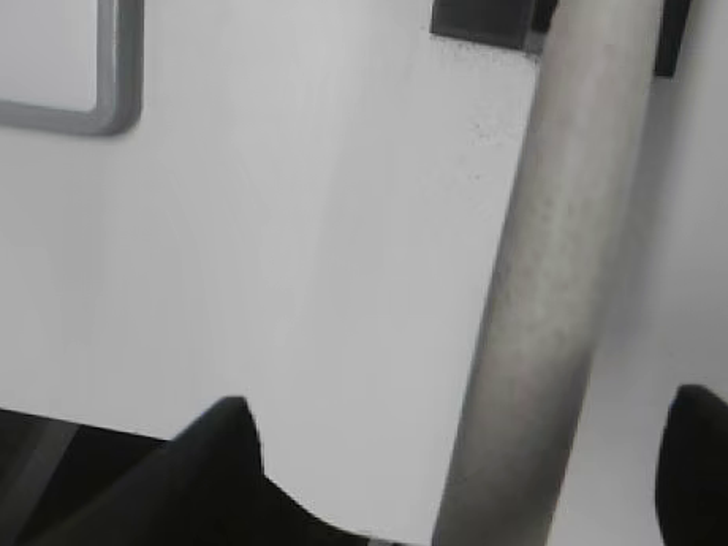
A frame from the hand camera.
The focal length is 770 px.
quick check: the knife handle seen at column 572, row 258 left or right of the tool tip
Going by the photo, right.
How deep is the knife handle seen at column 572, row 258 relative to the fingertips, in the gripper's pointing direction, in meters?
0.010m ahead.
